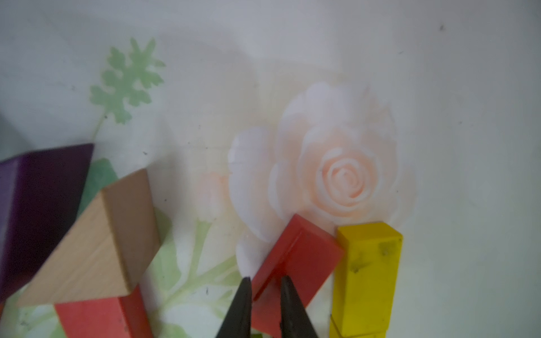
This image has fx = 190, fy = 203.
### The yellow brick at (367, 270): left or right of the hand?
right

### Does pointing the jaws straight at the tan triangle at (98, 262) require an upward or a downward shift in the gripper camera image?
up

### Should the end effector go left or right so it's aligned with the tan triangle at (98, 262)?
left

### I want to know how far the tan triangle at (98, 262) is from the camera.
roughly 70 mm

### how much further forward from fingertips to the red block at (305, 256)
roughly 6 mm

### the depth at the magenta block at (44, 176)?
roughly 71 mm

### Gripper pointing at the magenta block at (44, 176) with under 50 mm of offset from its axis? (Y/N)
N

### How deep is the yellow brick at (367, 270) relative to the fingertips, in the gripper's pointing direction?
roughly 7 mm

